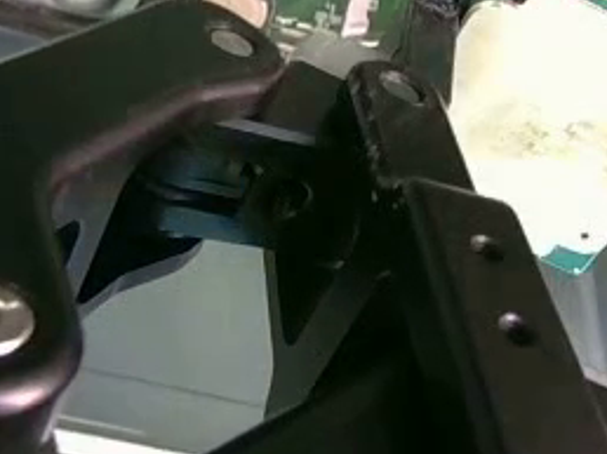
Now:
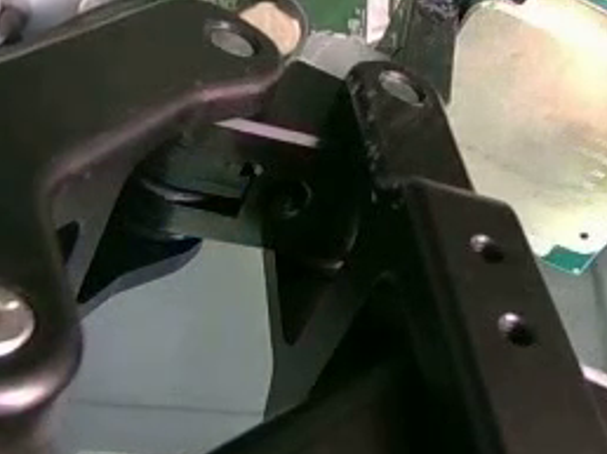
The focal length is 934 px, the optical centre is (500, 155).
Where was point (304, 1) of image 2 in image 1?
out of view
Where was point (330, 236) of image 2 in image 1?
on the gripper
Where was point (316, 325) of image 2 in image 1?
on the gripper
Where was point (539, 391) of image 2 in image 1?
on the gripper
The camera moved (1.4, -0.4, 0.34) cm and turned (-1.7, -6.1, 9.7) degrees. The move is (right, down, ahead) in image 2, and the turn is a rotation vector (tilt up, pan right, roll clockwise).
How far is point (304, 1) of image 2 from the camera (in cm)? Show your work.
In image 1: out of view, so can't triangulate
Depth ≈ 29.3 cm
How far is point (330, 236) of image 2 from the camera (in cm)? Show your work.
In image 1: it moves with the camera, so can't triangulate
Depth ≈ 11.1 cm
